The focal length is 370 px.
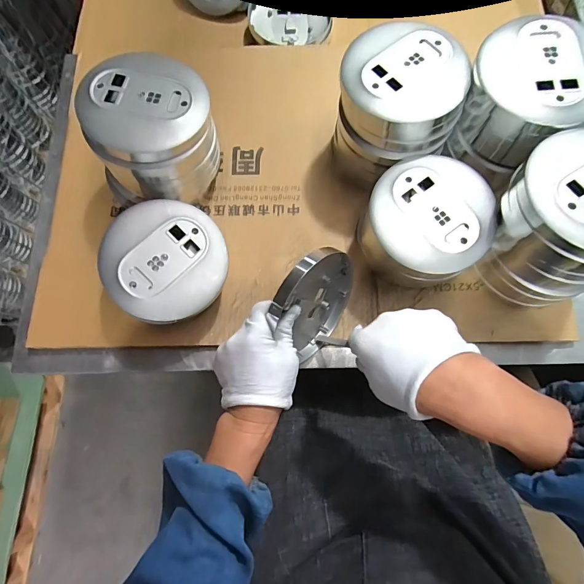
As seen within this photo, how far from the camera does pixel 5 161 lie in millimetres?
994

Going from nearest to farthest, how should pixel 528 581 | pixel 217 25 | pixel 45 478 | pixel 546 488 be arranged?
pixel 546 488 → pixel 528 581 → pixel 217 25 → pixel 45 478

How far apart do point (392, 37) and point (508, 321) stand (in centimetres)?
34.4

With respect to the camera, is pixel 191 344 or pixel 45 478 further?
pixel 45 478

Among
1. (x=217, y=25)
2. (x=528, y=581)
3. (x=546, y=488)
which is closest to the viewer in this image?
(x=546, y=488)

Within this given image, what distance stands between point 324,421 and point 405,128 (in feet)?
1.241

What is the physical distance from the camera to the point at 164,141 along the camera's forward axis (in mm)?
383

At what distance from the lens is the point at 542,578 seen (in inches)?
14.53

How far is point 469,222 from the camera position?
377 mm

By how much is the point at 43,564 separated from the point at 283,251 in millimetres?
1123

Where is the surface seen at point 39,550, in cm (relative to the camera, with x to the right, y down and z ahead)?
(-67.0, 68.4, 96.9)

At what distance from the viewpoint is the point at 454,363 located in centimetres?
26.2

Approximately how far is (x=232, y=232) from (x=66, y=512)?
1022 millimetres

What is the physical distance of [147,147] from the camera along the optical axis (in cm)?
38.6

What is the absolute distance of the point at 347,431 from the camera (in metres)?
0.502

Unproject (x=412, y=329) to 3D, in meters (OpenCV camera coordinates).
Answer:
(0.095, 0.030, 0.289)

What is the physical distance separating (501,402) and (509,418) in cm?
1.1

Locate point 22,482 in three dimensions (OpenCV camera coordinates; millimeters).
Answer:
(-689, 488, 935)

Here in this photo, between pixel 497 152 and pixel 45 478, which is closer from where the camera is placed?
pixel 497 152

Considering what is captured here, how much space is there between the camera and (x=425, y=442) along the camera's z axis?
47.9cm

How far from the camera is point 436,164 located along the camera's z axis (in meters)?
0.393

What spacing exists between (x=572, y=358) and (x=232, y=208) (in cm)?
44.8

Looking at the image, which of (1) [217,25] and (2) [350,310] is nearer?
(2) [350,310]
